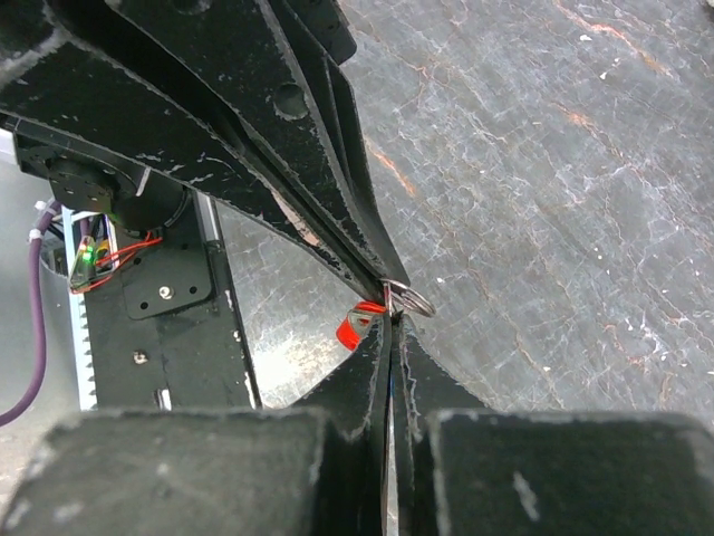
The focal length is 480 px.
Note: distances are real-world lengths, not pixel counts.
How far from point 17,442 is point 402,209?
0.34m

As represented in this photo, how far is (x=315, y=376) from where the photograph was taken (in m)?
0.37

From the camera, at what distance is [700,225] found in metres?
0.38

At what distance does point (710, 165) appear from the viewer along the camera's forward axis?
392 mm

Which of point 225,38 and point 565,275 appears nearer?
point 225,38

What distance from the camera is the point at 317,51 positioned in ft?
0.47

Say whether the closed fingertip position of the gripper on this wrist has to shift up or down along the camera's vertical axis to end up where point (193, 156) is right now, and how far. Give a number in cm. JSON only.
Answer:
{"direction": "up", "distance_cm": 4.3}

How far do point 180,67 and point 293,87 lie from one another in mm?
25

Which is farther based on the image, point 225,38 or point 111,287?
point 111,287

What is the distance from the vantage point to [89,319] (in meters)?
0.40

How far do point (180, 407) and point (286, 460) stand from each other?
14.63 inches

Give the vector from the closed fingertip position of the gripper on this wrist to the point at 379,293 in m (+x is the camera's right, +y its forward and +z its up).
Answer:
(-0.003, 0.011, 0.009)

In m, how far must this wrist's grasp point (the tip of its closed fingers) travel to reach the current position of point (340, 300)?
0.24

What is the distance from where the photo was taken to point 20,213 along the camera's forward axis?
0.45m

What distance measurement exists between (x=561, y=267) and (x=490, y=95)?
177 millimetres

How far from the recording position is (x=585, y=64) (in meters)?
0.44

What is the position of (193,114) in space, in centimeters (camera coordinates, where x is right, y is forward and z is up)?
(-3.5, 10.8, 3.3)

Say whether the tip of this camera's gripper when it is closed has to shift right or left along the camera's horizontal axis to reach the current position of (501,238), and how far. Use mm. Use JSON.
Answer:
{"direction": "right", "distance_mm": 109}

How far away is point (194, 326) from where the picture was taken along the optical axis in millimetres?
392

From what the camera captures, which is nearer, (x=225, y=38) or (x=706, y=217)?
(x=225, y=38)

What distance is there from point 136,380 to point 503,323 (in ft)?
0.93

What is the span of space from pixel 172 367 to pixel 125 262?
0.321 feet

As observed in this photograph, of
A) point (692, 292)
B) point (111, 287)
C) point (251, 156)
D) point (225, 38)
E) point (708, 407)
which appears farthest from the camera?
point (111, 287)

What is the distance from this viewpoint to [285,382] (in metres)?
0.37

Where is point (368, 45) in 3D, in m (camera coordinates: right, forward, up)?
(0.012, 0.472, 0.218)

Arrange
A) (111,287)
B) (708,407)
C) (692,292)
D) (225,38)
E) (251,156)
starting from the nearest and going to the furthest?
(225,38) < (251,156) < (708,407) < (692,292) < (111,287)

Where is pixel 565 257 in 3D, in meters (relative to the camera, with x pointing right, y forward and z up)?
(0.170, 0.380, 0.009)
